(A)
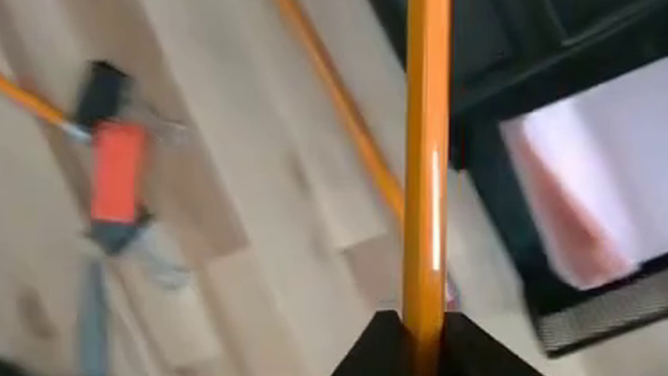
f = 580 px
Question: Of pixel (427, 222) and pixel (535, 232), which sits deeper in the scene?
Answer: pixel (535, 232)

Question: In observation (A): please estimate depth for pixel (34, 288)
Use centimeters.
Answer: around 34.0 cm

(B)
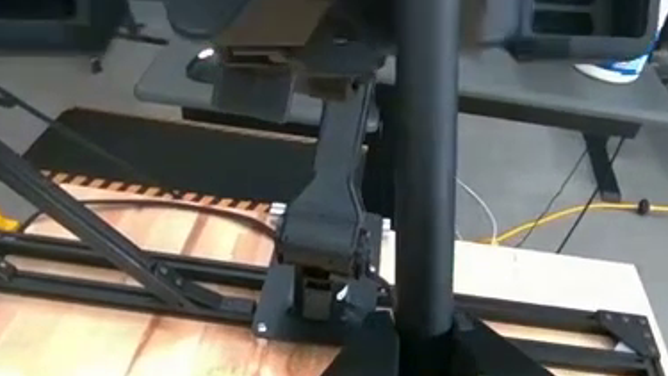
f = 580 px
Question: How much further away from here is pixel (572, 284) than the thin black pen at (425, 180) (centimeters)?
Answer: around 59.7 cm

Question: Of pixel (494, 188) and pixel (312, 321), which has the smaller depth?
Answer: pixel (312, 321)

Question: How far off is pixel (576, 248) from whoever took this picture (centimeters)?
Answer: around 199.0 cm

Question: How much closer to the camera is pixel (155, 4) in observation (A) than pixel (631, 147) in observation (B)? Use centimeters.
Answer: 227.5 cm

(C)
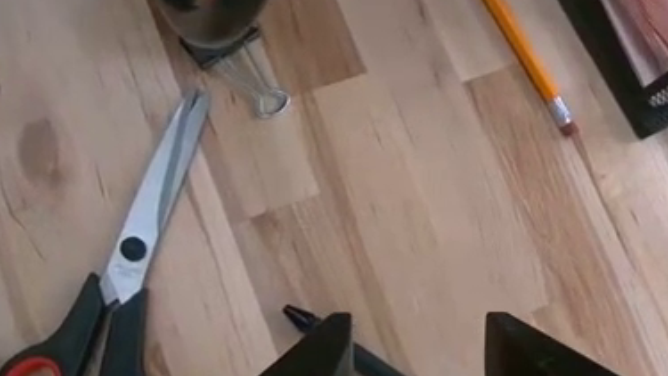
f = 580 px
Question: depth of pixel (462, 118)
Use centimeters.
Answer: around 28.8 cm

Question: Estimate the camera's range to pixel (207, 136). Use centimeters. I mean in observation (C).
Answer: around 27.1 cm

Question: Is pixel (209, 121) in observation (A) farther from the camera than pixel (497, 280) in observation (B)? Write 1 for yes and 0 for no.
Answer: 0

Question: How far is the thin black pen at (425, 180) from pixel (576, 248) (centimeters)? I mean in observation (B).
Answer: around 209.0 cm

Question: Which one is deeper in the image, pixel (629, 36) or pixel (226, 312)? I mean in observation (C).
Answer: pixel (629, 36)

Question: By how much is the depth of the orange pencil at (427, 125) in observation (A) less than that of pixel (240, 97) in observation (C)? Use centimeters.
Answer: 18.3 cm

